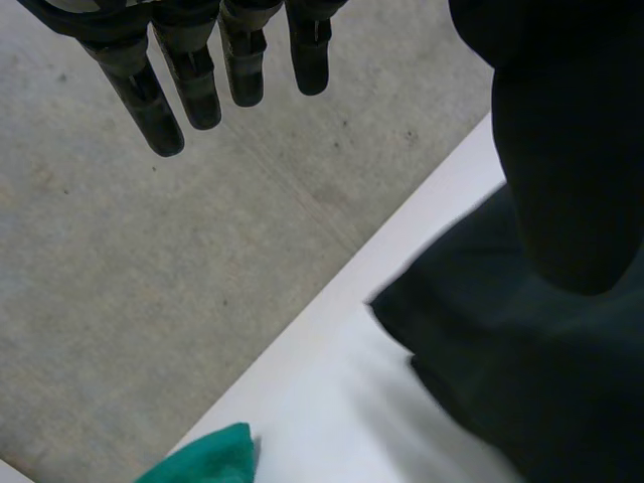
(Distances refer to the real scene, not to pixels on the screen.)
Measured point to point, the spot at (260,370) and the spot at (13,273) are 37 cm apart.
Seen from the camera, the spot at (194,455) lies at a depth of 36 cm.
The range from the camera to the spot at (218,405) is 60 cm.
